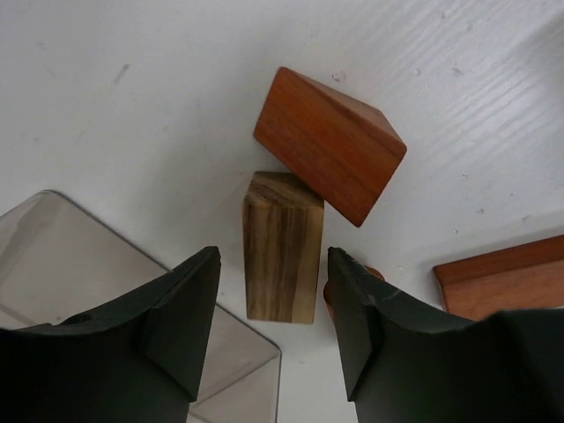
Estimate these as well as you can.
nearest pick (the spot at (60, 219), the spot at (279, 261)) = The spot at (279, 261)
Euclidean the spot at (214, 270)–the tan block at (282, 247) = 3 cm
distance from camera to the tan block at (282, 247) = 13 cm
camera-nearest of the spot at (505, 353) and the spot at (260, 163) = The spot at (505, 353)
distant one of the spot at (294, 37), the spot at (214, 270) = The spot at (214, 270)
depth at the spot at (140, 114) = 14 cm
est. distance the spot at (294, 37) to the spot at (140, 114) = 7 cm
